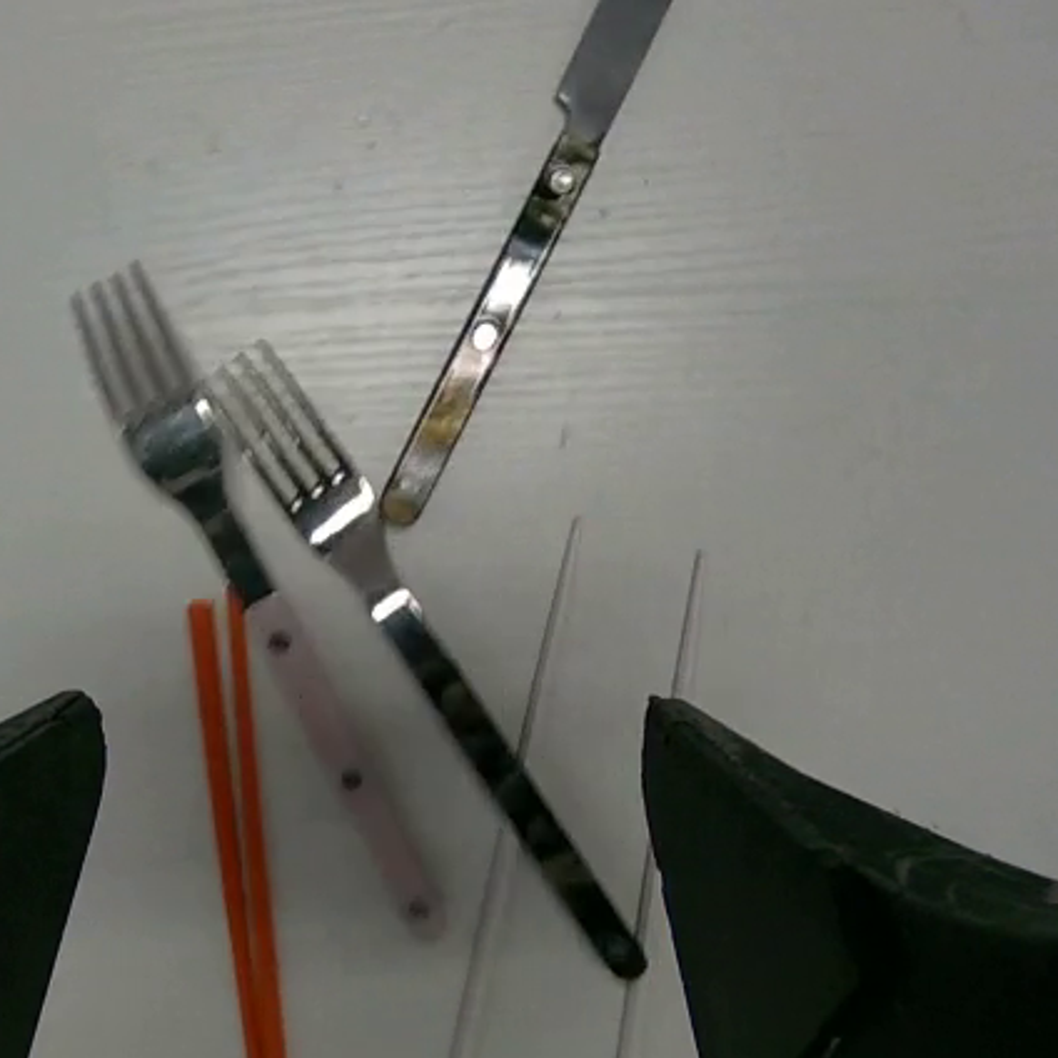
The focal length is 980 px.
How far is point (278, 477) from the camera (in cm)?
27.8
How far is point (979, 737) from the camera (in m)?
0.296
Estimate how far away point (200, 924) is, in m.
0.299
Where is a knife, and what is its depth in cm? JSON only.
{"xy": [547, 205], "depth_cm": 26.7}
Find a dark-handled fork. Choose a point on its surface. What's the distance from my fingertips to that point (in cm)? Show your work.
Where the fingertips would meet: at (367, 719), depth ≈ 14.9 cm
Dark-handled fork: at (303, 462), depth ≈ 27.7 cm
Ahead = object depth - fingertip depth = 27.7 - 14.9 = 12.8 cm
Right of the fingertips ≈ -2.3 cm
Down from the fingertips ≈ -5.8 cm
Total distance = sqrt(ahead^2 + right^2 + down^2) = sqrt(12.8^2 + (-2.3)^2 + (-5.8)^2) = 14.2 cm
